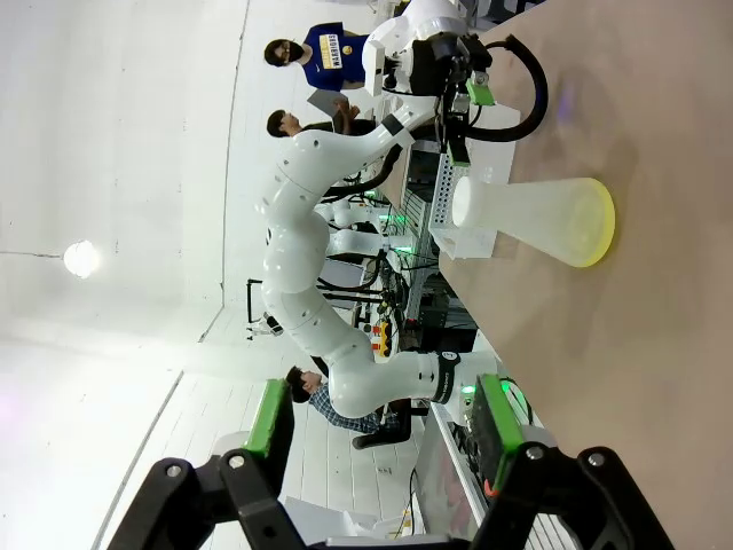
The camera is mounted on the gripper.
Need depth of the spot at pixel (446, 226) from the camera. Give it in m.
0.89 metres
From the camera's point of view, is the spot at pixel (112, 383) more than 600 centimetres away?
No
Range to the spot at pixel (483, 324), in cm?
74 centimetres
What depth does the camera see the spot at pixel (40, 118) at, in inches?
125 inches
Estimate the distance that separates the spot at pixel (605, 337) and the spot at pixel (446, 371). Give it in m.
0.54 metres
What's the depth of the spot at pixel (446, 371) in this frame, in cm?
91 centimetres
